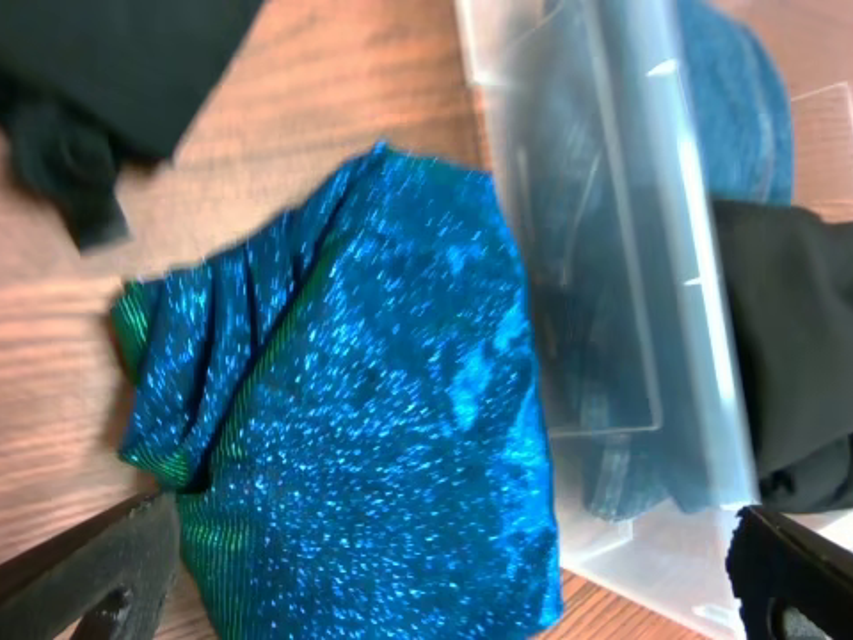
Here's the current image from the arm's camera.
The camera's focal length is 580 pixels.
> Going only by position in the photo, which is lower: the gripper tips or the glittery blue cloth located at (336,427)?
the gripper tips
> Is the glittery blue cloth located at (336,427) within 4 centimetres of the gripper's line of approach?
nope
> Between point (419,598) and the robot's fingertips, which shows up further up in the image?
the robot's fingertips
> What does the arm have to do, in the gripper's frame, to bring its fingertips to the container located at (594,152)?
6.2 centimetres to the right, 2.8 centimetres up, 18.7 centimetres forward
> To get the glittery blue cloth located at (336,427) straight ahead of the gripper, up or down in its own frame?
down
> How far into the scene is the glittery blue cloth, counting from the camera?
approximately 18.7 centimetres
